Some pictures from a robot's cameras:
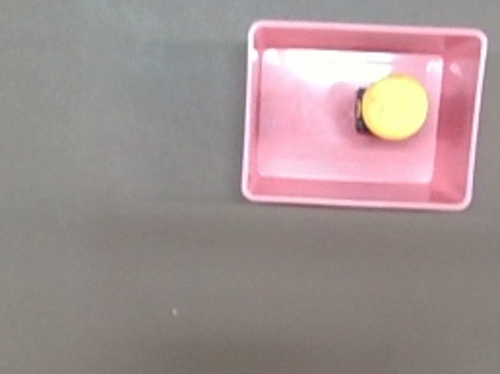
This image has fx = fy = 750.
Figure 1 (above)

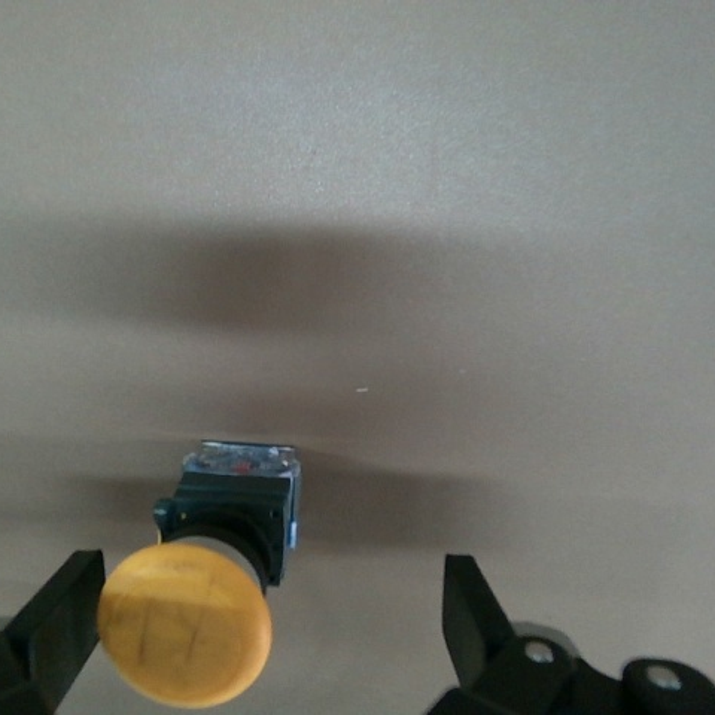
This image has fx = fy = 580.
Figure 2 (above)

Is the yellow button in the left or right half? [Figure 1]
right
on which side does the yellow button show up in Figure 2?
left
